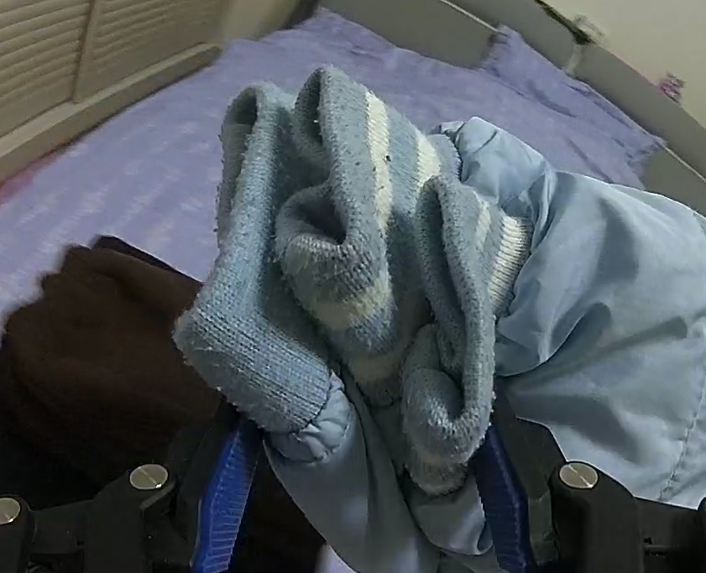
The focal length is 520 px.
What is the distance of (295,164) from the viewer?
91 mm

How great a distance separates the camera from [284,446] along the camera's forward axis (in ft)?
0.305

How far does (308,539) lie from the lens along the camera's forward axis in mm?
311

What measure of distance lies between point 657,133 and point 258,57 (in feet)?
4.896

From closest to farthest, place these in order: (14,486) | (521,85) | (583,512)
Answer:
(583,512) → (14,486) → (521,85)

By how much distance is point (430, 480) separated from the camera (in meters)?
0.094

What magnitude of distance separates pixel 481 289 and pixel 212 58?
2.405m

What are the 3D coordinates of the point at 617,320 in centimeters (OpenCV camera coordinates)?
(5.9, 0.9, 10.5)

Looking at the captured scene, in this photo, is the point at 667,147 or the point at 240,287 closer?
the point at 240,287

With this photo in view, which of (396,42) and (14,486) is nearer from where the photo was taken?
(14,486)

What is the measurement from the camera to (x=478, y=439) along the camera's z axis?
8.3 centimetres

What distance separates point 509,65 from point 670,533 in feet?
5.661

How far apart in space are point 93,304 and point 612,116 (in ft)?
5.843

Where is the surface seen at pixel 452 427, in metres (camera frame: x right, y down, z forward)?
(0.016, 0.024, 0.083)

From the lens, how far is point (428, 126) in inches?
47.50

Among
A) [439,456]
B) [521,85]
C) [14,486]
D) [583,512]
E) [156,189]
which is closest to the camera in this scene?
[583,512]

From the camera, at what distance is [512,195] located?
0.115 metres

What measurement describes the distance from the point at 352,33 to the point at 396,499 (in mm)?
1607

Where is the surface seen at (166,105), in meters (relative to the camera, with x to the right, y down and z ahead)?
(-0.312, -0.297, 0.781)

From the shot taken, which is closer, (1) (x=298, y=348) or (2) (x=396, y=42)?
(1) (x=298, y=348)

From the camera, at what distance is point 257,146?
8.8 centimetres

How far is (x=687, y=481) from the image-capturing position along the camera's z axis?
107 mm

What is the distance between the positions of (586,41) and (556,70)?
28.1 centimetres
